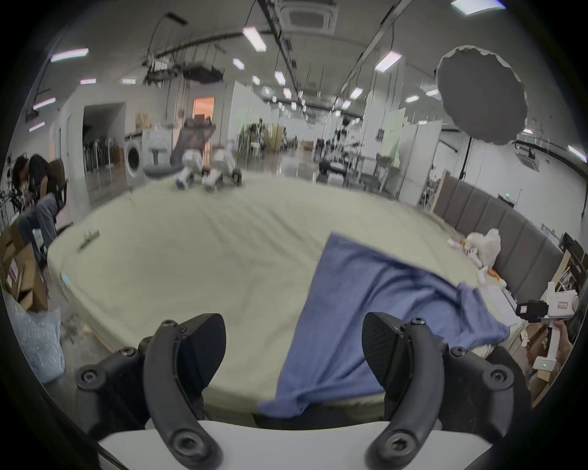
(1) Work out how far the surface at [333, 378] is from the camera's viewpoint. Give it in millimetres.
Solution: Estimated at 183 millimetres.
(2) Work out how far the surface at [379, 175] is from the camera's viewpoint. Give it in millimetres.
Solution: Estimated at 4317 millimetres.
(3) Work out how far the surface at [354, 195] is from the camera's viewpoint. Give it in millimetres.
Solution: Estimated at 1016 millimetres.
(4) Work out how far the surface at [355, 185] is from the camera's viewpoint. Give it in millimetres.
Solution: Estimated at 3764 millimetres.
